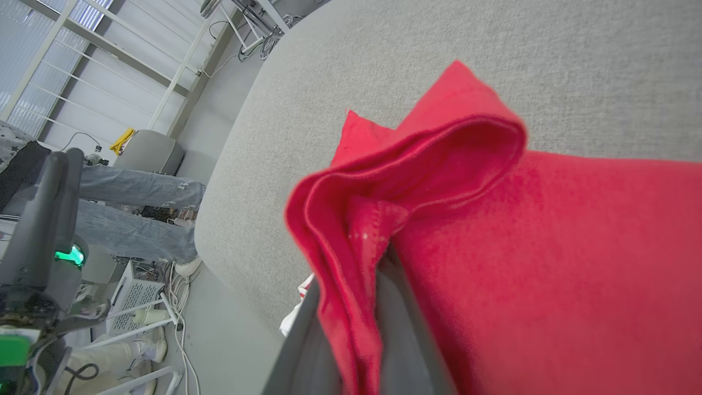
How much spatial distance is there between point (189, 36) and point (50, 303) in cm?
308.8

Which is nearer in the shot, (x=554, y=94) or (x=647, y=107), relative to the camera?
(x=647, y=107)

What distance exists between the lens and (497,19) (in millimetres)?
196

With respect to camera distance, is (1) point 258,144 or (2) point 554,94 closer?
(2) point 554,94

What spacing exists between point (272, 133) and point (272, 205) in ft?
0.39

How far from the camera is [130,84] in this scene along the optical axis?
2.35 metres

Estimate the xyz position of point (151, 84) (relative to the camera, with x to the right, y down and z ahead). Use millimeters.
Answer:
(-1846, -1038, 2456)

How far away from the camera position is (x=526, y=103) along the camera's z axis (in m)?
0.16

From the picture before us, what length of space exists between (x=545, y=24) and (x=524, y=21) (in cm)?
1.6

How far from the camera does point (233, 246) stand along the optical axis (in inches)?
13.96

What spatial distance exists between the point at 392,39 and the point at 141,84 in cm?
301.9

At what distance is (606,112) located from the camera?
0.13m

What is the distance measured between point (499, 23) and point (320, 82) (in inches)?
8.20

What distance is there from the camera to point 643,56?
0.419ft

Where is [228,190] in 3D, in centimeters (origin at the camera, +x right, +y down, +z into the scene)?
(-19.0, -0.8, 42.4)

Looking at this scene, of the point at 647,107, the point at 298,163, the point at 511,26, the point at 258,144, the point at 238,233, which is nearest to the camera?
the point at 647,107

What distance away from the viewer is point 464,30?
0.21 meters

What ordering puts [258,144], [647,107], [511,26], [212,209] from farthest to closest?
[212,209] > [258,144] > [511,26] > [647,107]

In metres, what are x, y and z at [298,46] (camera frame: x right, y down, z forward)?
(-0.085, -0.248, 0.447)

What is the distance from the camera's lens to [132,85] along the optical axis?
2.37 metres

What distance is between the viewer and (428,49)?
231mm

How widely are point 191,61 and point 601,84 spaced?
3.12 m

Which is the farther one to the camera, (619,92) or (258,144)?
(258,144)
